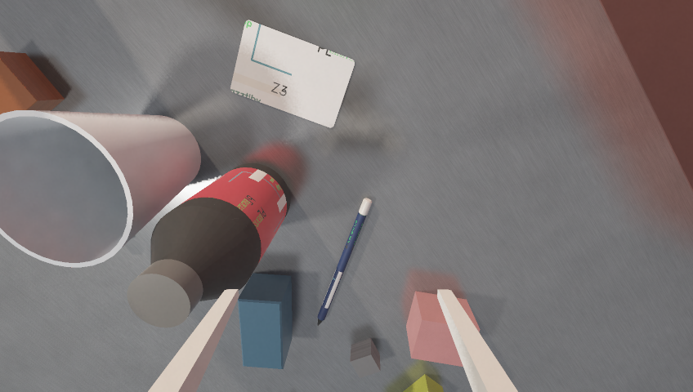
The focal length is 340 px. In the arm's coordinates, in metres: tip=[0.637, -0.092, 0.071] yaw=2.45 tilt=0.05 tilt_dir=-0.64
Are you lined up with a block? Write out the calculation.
Block: at (266, 320)
Where the gripper would land: (351, 188)
Error right in the image ~ -0.070 m
Error up in the image ~ -0.105 m
Image right, in the arm's axes = (cos(yaw), sin(yaw)) = (cos(2.45), sin(2.45)) = (-0.770, 0.638)
Image up, in the arm's axes = (-sin(yaw), cos(yaw)) = (-0.638, -0.770)
Move = error right * image right + error up * image up = -0.070 * (-0.770, 0.638) + (-0.105) * (-0.638, -0.770) = (0.121, 0.036) m
Target = tip + move = (0.637, -0.092) + (0.121, 0.036) = (0.758, -0.056) m
Length of the move = sqrt(0.121**2 + 0.036**2) = 0.126 m
Lined up (within 0.02 m)? 0.126 >= 0.02, so no
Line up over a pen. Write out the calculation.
Pen: at (344, 259)
Where the gripper would land: (351, 188)
Error right in the image ~ -0.005 m
Error up in the image ~ -0.064 m
Image right, in the arm's axes = (cos(yaw), sin(yaw)) = (cos(2.45), sin(2.45)) = (-0.770, 0.638)
Image up, in the arm's axes = (-sin(yaw), cos(yaw)) = (-0.638, -0.770)
Move = error right * image right + error up * image up = -0.005 * (-0.770, 0.638) + (-0.064) * (-0.638, -0.770) = (0.045, 0.046) m
Target = tip + move = (0.637, -0.092) + (0.045, 0.046) = (0.682, -0.046) m
Length of the move = sqrt(0.045**2 + 0.046**2) = 0.064 m
Lined up before moving (within 0.02 m)? 0.064 >= 0.02, so no
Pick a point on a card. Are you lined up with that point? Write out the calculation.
Card: at (291, 74)
Where the gripper would land: (351, 188)
Error right in the image ~ -0.047 m
Error up in the image ~ 0.091 m
Image right, in the arm's axes = (cos(yaw), sin(yaw)) = (cos(2.45), sin(2.45)) = (-0.770, 0.638)
Image up, in the arm's axes = (-sin(yaw), cos(yaw)) = (-0.638, -0.770)
Move = error right * image right + error up * image up = -0.047 * (-0.770, 0.638) + 0.091 * (-0.638, -0.770) = (-0.022, -0.100) m
Target = tip + move = (0.637, -0.092) + (-0.022, -0.100) = (0.615, -0.192) m
Length of the move = sqrt((-0.022)**2 + (-0.100)**2) = 0.102 m
Lined up (within 0.02 m)? 0.102 >= 0.02, so no
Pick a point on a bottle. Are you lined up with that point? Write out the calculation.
Bottle: at (209, 244)
Where the gripper would land: (351, 188)
Error right in the image ~ -0.071 m
Error up in the image ~ 0.005 m (measured in the arm's xy plane; from this camera angle, the point appears below the landing spot)
Image right, in the arm's axes = (cos(yaw), sin(yaw)) = (cos(2.45), sin(2.45)) = (-0.770, 0.638)
Image up, in the arm's axes = (-sin(yaw), cos(yaw)) = (-0.638, -0.770)
Move = error right * image right + error up * image up = -0.071 * (-0.770, 0.638) + 0.005 * (-0.638, -0.770) = (0.051, -0.049) m
Target = tip + move = (0.637, -0.092) + (0.051, -0.049) = (0.688, -0.141) m
Length of the move = sqrt(0.051**2 + (-0.049)**2) = 0.071 m
Lined up (within 0.02 m)? 0.071 >= 0.02, so no
